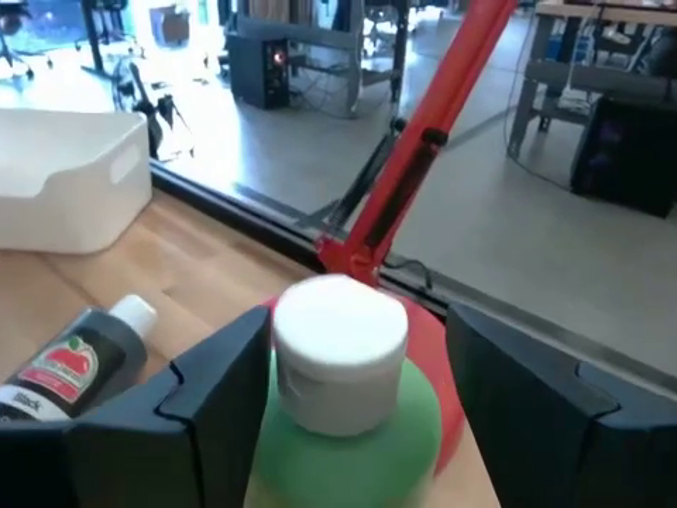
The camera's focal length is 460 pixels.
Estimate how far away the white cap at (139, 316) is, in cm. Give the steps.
Real size ≈ 2.6 cm
Edges: (119, 300), (152, 326)
Apparent size = √((152 - 119)² + (326 - 300)²) = 42 px
Depth = focal length × real size / apparent size = 460 × 2.6 / 42 = 28.5 cm
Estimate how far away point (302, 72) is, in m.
3.52
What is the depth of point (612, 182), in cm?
221.0
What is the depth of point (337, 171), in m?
2.52
